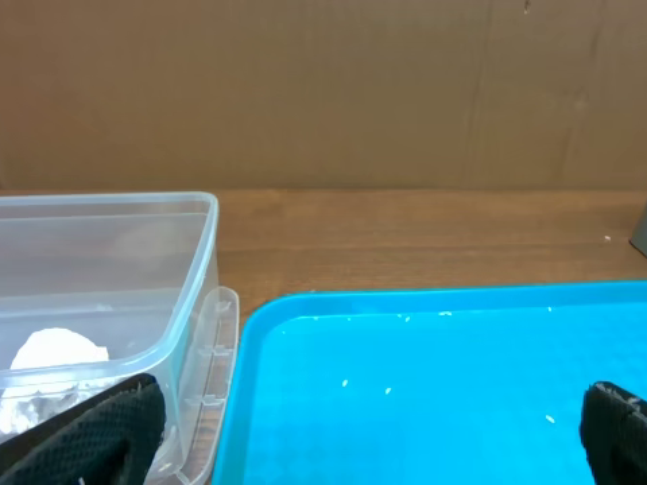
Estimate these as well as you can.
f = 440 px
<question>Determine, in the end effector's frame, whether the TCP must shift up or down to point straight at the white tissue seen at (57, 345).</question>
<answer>down</answer>
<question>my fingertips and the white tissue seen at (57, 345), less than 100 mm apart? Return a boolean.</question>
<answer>false</answer>
